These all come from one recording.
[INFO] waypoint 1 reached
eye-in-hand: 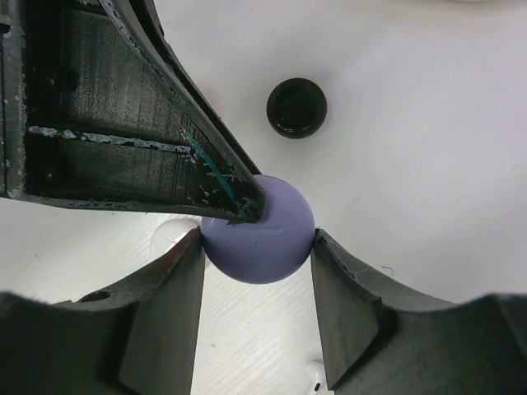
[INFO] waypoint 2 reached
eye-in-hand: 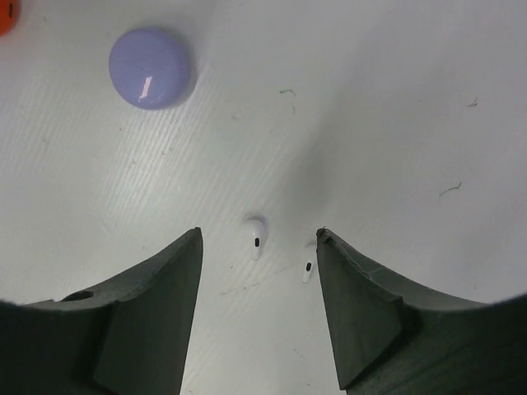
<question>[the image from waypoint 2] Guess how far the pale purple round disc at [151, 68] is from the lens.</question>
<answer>Looks like 19.6 centimetres.</answer>
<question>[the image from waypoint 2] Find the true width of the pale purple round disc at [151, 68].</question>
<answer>About 5.2 centimetres across.</answer>
